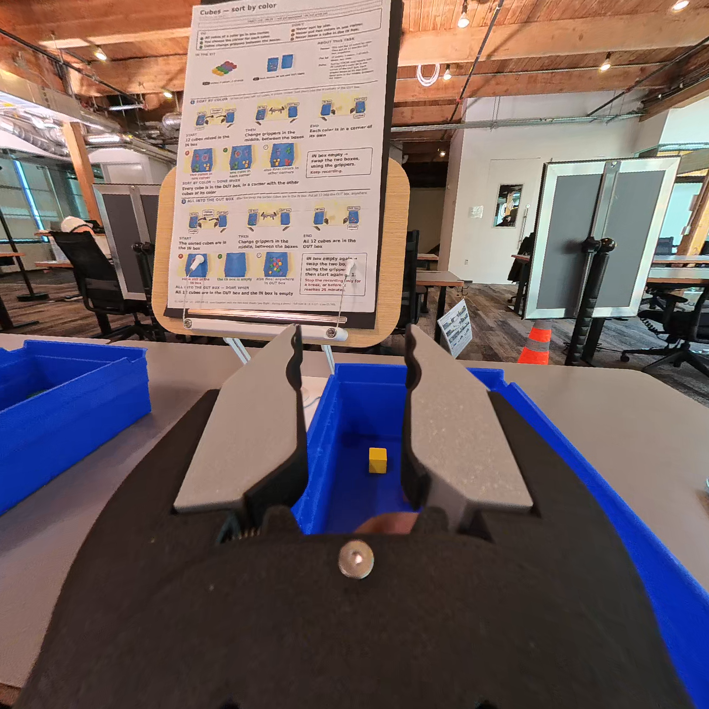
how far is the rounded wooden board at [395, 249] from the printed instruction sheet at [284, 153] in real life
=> Best guess: 19.3 cm.
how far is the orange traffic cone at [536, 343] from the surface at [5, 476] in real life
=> Best guess: 195.5 cm.
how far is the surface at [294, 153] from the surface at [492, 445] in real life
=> Best guess: 42.8 cm.
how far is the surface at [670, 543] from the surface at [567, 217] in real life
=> Best guess: 57.4 cm.
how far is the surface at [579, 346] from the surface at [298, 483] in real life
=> Best guess: 77.0 cm.
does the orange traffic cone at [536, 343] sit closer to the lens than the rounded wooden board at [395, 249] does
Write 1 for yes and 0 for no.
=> 0
